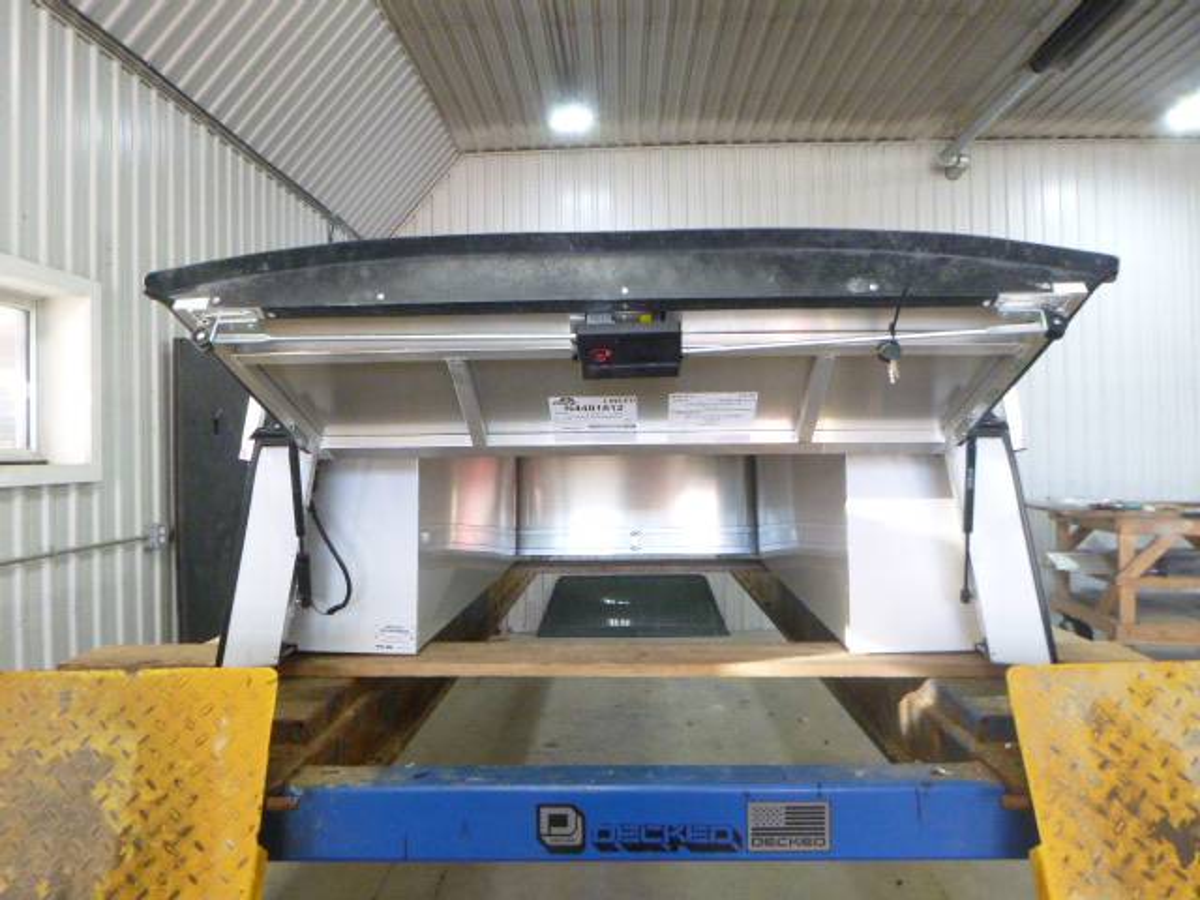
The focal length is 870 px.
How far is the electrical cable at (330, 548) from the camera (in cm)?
179.0
